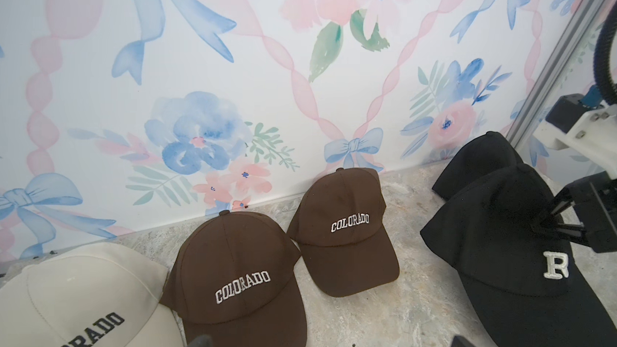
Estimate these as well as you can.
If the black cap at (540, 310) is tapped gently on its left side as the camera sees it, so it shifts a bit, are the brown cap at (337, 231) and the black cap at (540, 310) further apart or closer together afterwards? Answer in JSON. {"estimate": "further apart"}
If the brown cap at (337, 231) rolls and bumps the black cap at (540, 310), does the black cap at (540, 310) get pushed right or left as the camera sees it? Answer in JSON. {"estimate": "right"}
